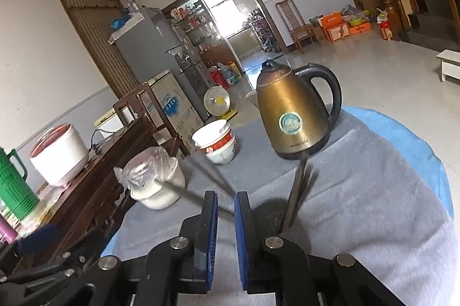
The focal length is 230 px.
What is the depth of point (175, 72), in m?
2.957
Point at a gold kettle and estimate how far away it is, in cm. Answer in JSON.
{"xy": [297, 122], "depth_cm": 49.8}
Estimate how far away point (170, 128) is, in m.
1.773
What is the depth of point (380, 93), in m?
1.595
